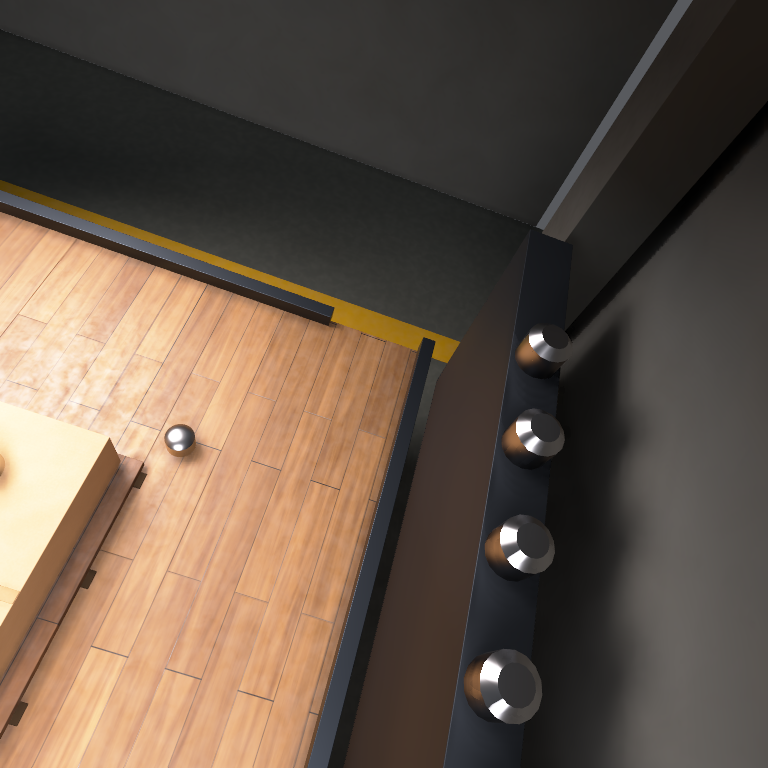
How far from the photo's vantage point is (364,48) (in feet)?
10.29

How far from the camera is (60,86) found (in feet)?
11.40

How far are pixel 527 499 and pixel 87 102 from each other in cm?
371.2

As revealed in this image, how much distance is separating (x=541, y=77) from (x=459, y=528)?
2.77 metres

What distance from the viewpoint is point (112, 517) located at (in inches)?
63.86

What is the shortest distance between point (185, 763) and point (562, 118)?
3.36 meters

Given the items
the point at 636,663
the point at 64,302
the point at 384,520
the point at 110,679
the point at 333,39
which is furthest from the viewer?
the point at 333,39

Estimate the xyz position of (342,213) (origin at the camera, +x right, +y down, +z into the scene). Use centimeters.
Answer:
(-25.6, -105.0, 349.1)

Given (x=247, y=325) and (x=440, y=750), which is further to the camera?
(x=247, y=325)

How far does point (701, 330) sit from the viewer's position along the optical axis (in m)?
1.19

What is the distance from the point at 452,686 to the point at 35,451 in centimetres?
121.6

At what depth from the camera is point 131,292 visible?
79.72 inches

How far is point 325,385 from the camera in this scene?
2.02 meters

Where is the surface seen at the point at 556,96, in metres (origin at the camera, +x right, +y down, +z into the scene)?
(0.941, -1.568, 3.092)

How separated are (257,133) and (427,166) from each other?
112.0 centimetres

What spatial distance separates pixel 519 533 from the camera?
94.4 centimetres

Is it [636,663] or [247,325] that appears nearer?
[636,663]

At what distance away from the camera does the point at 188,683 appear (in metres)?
1.49

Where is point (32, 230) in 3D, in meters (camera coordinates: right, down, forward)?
(-1.276, -0.557, 2.057)

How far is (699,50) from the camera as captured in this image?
43.39 inches

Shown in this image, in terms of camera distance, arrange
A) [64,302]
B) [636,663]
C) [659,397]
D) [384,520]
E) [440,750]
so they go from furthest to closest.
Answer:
[64,302] > [384,520] > [659,397] > [636,663] > [440,750]

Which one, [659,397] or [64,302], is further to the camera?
[64,302]

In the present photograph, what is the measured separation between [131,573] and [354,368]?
3.192ft
